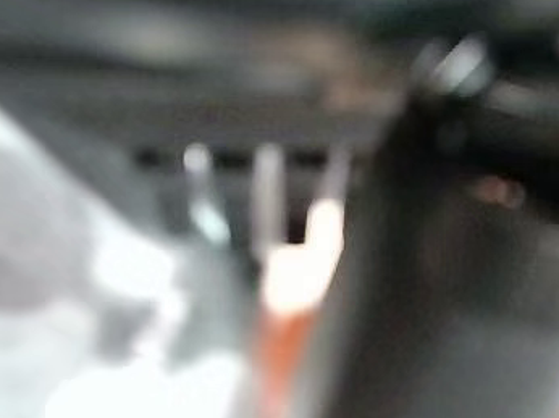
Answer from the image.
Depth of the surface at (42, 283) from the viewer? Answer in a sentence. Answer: From the viewpoint of this photo, the surface at (42, 283) is 548 mm away.
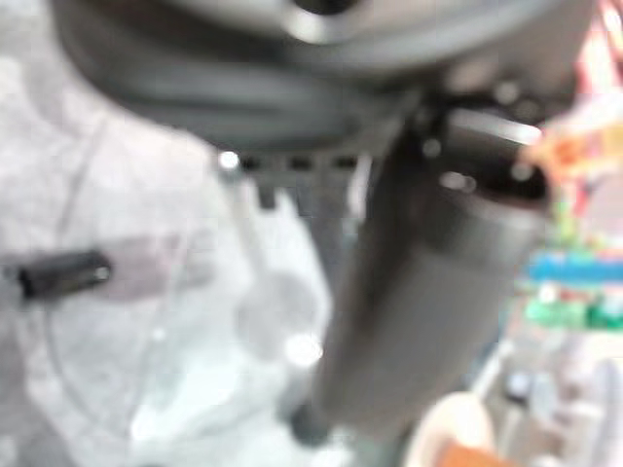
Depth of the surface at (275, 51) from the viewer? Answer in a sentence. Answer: From the viewpoint of this photo, the surface at (275, 51) is 44 mm away.
